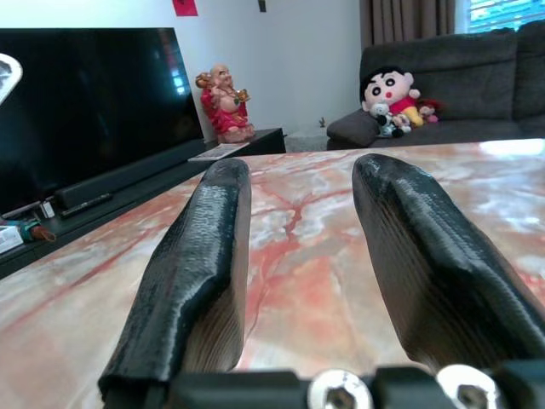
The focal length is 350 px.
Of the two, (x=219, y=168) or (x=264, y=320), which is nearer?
(x=219, y=168)

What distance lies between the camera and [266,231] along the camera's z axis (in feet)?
1.467

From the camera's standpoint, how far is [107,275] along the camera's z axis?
434 millimetres

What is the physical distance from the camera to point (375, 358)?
0.741 ft

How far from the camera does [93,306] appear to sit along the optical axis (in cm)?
36.6

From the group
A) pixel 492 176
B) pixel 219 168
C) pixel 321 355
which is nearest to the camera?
pixel 219 168

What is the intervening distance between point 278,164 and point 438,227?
68.5cm

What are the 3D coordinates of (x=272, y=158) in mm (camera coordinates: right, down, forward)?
(0, -97, 784)

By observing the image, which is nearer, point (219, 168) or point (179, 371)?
point (179, 371)

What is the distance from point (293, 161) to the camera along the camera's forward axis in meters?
0.737

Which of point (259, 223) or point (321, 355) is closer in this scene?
point (321, 355)

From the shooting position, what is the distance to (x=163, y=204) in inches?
26.62

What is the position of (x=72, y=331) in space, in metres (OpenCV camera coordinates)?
(-0.190, 0.125, 0.326)

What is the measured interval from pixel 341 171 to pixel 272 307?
35.4 cm

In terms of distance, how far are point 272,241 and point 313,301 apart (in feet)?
0.431

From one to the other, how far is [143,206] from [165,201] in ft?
0.155

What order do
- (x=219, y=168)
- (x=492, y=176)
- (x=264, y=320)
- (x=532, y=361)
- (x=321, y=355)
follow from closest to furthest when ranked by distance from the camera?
(x=532, y=361) → (x=219, y=168) → (x=321, y=355) → (x=264, y=320) → (x=492, y=176)

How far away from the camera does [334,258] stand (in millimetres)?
358

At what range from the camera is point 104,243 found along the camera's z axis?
0.545 metres

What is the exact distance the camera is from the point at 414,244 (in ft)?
0.203

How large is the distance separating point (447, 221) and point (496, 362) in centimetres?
2.7

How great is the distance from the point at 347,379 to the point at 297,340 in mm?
215

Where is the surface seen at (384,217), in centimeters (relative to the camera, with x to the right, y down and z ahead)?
(2.4, 0.4, 7.3)
